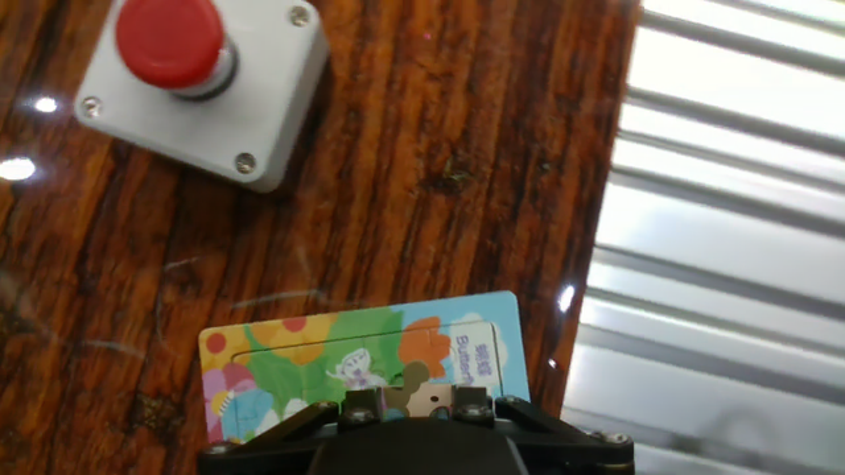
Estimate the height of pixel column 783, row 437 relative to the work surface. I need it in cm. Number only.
0.0
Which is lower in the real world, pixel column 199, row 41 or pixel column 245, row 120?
pixel column 245, row 120
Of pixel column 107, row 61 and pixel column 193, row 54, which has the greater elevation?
pixel column 193, row 54
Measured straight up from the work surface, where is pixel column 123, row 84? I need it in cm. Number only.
6.8
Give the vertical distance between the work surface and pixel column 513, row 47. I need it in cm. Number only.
0.0
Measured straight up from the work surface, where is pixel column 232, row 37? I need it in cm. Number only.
6.9
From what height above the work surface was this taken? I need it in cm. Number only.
28.6
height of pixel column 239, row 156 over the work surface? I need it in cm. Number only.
6.7
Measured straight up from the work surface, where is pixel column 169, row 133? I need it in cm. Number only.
6.8
